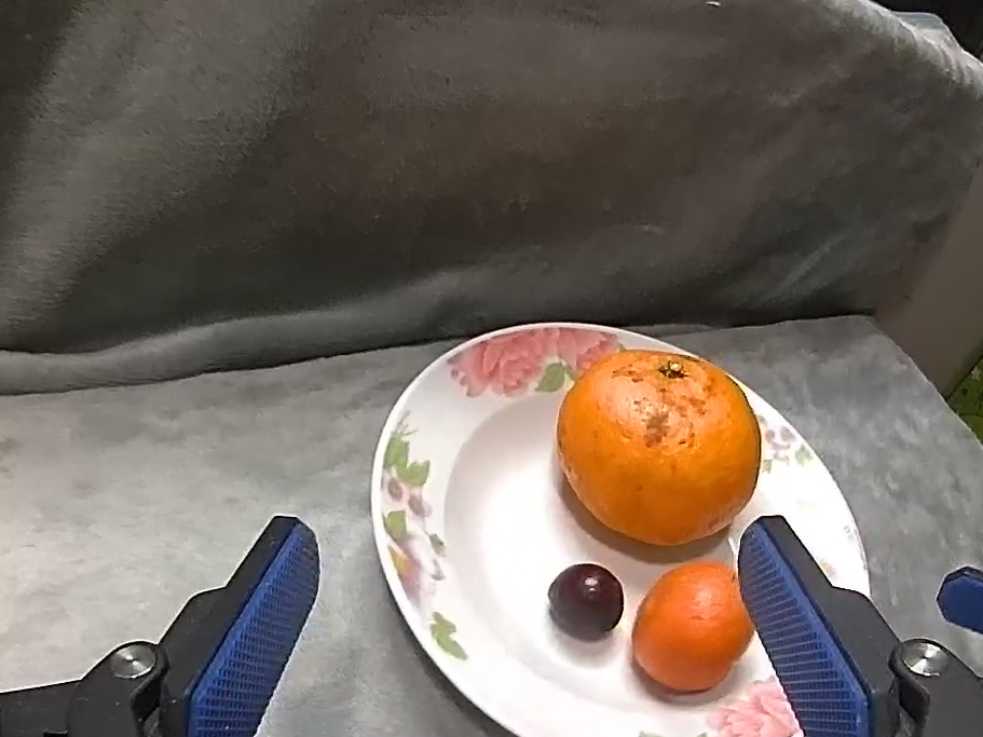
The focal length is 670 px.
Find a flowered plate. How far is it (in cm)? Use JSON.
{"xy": [478, 519], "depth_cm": 21.3}
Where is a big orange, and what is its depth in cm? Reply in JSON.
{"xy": [658, 432], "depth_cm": 20.0}
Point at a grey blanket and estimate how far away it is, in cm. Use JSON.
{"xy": [58, 81], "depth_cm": 15.3}
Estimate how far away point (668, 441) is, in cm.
19.9
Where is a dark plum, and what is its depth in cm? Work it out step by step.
Location: (586, 602)
Edge pixels: (549, 602), (623, 602)
Span in pixels = 623 - 549 = 74 px
Real span ~ 2.2 cm
Distance from the camera = focal length * real span / span in pixels = 670 * 2.2 / 74 = 19.9 cm
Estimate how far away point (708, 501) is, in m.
0.201
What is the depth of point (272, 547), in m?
0.107
